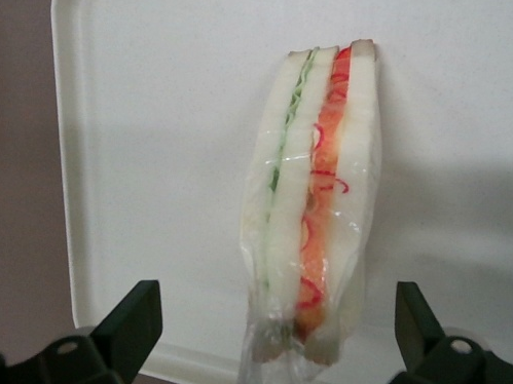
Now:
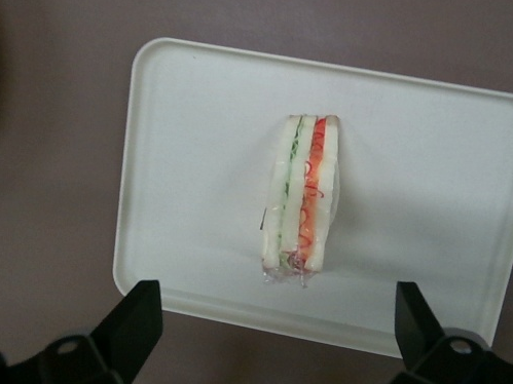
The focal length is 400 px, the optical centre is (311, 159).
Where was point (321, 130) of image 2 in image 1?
[344, 69]
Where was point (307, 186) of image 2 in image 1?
[316, 171]
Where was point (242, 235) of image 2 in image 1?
[241, 260]
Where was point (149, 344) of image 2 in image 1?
on the gripper
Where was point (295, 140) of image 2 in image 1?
[296, 90]
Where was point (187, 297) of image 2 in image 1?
[177, 354]
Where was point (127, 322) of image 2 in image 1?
on the gripper
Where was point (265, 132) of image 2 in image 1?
[256, 89]
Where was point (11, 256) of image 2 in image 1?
out of view
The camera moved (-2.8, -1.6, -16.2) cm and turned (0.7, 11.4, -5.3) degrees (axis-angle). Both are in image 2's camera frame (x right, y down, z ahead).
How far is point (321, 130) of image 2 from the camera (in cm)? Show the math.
In image 1: (344, 69)
Lens distortion: small
Without the rotation = (344, 69) rotated by (-0.7, -11.4, 5.3) degrees = (272, 74)
Shift in y = 74 - 130 = -56 px
Pixels from centre = 74 - 159 = -85 px
Depth = (focal length * move down - pixels from centre * move ahead) / shift = (400 * (-1.6) - (-85) * (-16.2)) / (-56) = (-640 - 1377) / (-56) = -2017 / (-56) = 36.0 cm
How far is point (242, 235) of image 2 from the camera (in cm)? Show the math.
In image 1: (241, 260)
Lens distortion: small
Without the rotation = (241, 260) rotated by (-0.7, -11.4, 5.3) degrees = (144, 260)
Shift in x = 144 - 242 = -98 px
Pixels from centre = 144 - 311 = -167 px
Depth = (focal length * move right - pixels from centre * move ahead) / shift = (400 * (-2.8) - (-167) * (-16.2)) / (-98) = (-1120 - 2705.4) / (-98) = -3825.4 / (-98) = 39.0 cm
